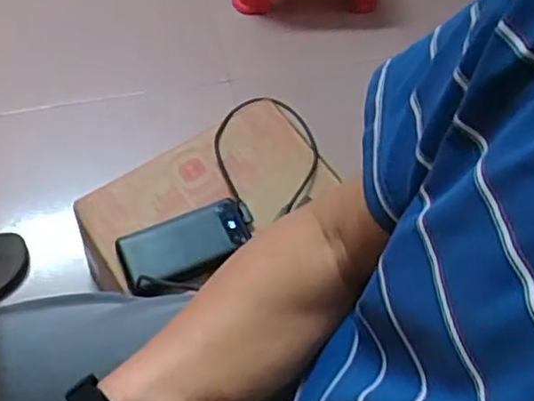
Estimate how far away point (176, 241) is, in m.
0.766
